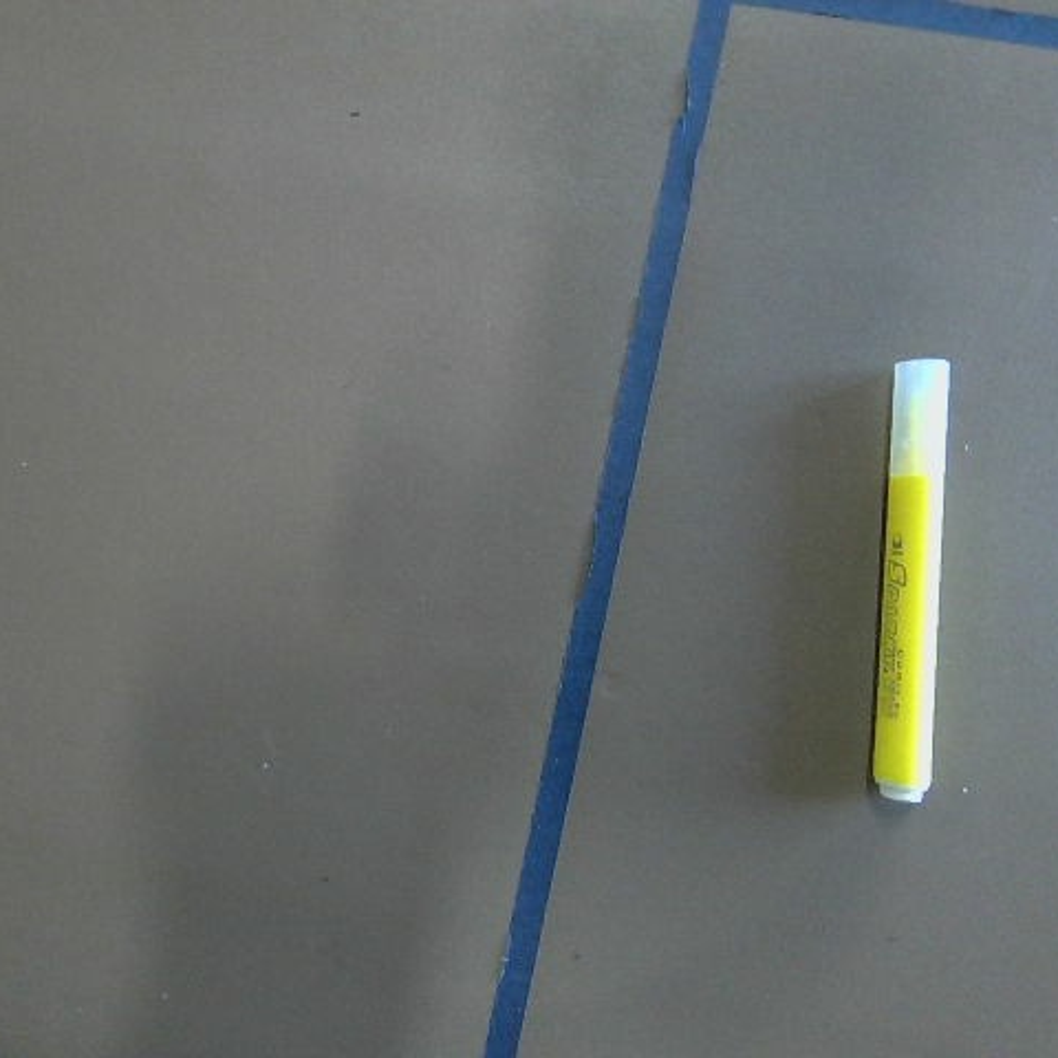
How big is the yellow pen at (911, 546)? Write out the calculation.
True span ≈ 13.4 cm
Edges: (900, 801), (920, 360)
Apparent span = √((920 - 900)² + (801 - 360)²) = 441 px
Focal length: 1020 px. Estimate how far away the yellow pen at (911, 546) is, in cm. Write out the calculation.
Distance = focal length × true span / apparent span = 1020 × 13.4 / 441 = 31.0 cm
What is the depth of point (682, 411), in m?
0.330
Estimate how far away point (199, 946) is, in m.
0.338
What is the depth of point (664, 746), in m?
0.326
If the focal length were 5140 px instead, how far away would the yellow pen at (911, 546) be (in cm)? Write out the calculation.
Distance = focal length × true span / apparent span = 5140 × 13.4 / 441 = 156.2 cm
